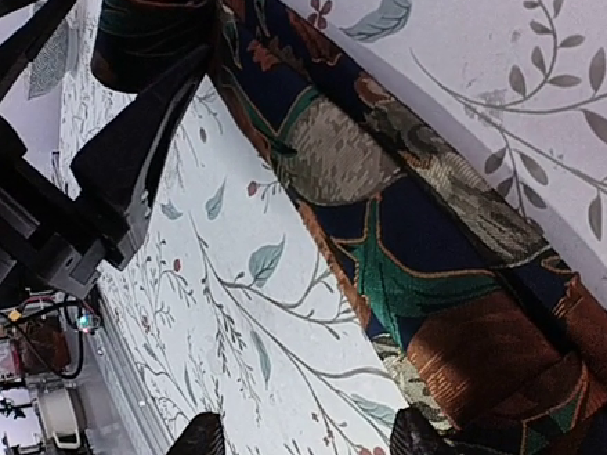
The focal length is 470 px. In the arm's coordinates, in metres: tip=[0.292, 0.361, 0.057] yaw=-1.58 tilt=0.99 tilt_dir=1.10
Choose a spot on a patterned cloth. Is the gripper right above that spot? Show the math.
Patterned cloth: at (552, 404)
Spot straight below the gripper: (414, 379)
Offset right in the picture ≈ 0.042 m
Offset up in the picture ≈ 0.009 m (as if seen from straight overhead; perspective puts the point's pixel below the landing spot)
Picture right, in the arm's axes = (cos(yaw), sin(yaw)) = (cos(-1.58), sin(-1.58)) = (-0.009, -1.000)
Picture up, in the arm's axes = (-sin(yaw), cos(yaw)) = (1.000, -0.009)
Move = offset right * picture right + offset up * picture up = 0.042 * (-0.009, -1.000) + 0.009 * (1.000, -0.009) = (0.009, -0.042) m
Target = tip + move = (0.292, 0.361) + (0.009, -0.042) = (0.301, 0.319) m
Distance to move = sqrt(0.009^2 + (-0.042)^2) = 0.043 m
Lined up (within 0.02 m)? 0.043 >= 0.02, so no
